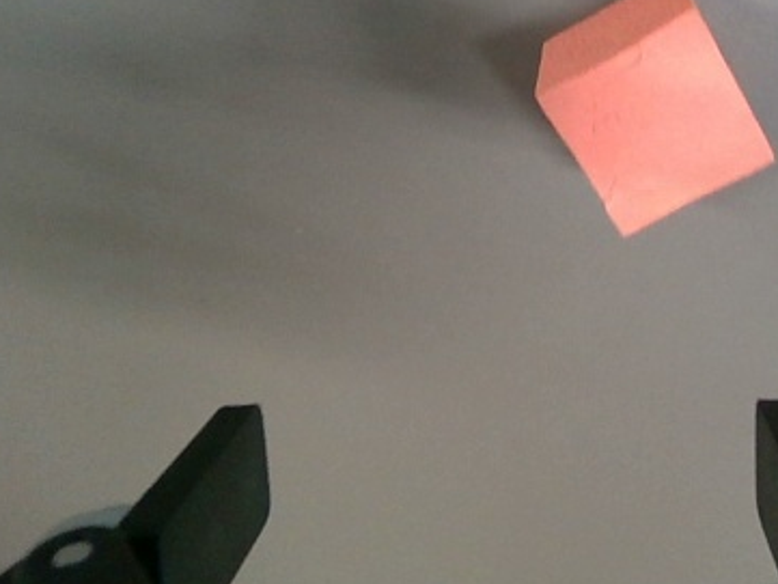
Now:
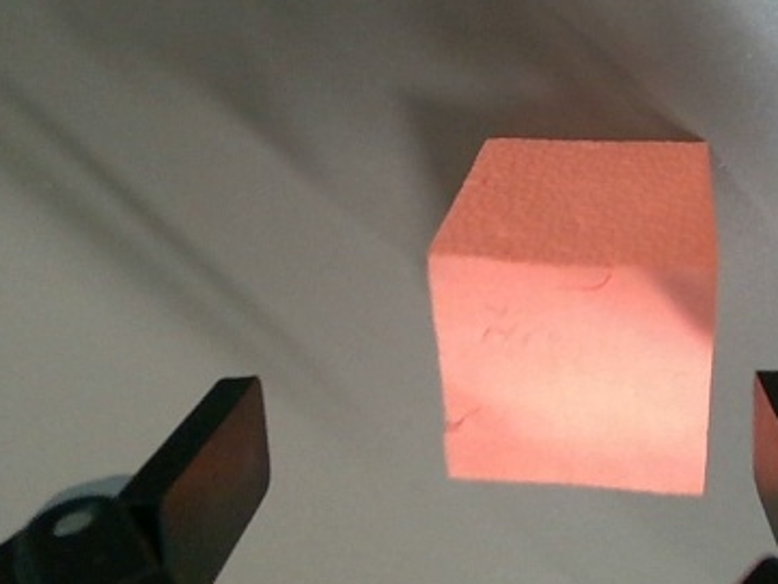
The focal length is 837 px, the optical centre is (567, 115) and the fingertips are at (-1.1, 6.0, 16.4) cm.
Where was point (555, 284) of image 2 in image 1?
[614, 72]
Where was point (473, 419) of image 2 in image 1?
[616, 187]
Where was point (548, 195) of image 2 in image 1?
[590, 40]
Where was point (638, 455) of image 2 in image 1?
[723, 154]
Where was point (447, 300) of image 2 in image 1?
[561, 118]
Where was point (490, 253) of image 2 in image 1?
[570, 76]
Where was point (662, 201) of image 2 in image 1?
[655, 2]
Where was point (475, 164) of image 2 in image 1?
[542, 56]
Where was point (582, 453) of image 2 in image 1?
[692, 171]
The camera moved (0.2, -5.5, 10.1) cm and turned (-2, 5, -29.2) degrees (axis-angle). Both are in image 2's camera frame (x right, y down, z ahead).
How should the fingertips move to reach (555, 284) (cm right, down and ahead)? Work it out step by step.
Same point in image 1: (614, 72)
Lens distortion: small
Without the rotation = (614, 72) rotated by (2, -5, 29.2) degrees = (566, 54)
Parallax in y = 54 - 284 = -230 px
Pixels from centre = 54 - 115 = -61 px
Depth = (focal length · move down - pixels from centre · move ahead) / parallax = (837 · (-5.5) - (-61) · 10.1) / (-230) = (-4603.5 - (-616.1)) / (-230) = -3987.4 / (-230) = 17.3 cm
Right of the camera = (x - centre x) · depth / focal length = (555 - 567) · 17.3 / 837 = -0.2 cm
Down from the camera = (y - centre y) · depth / focal length = (284 - 115) · 17.3 / 837 = 3.5 cm
Offset = (right, down, depth) - fingertips = (-0.2, 3.5, 17.3) - (-1.1, 6.0, 16.4) = (0.9, -2.5, 0.9) cm
Is that point where the fingertips would close? no
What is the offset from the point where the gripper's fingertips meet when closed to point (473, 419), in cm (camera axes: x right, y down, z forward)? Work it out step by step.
Same point in image 1: (616, 187)
Lens distortion: small
Without the rotation = (616, 187) rotated by (2, -5, 29.2) degrees = (512, 155)
Parallax in y = 155 - 419 = -264 px
Pixels from centre = 155 - 115 = 40 px
Depth = (focal length · move down - pixels from centre · move ahead) / parallax = (837 · (-5.5) - 40 · 10.1) / (-264) = (-4603.5 - 404) / (-264) = -5007.5 / (-264) = 19.0 cm
Right of the camera = (x - centre x) · depth / focal length = (473 - 567) · 19.0 / 837 = -2.1 cm
Down from the camera = (y - centre y) · depth / focal length = (419 - 115) · 19.0 / 837 = 6.9 cm
Offset = (right, down, depth) - fingertips = (-2.1, 6.9, 19.0) - (-1.1, 6.0, 16.4) = (-1.0, 0.9, 2.6) cm
Is that point where the fingertips would close? no
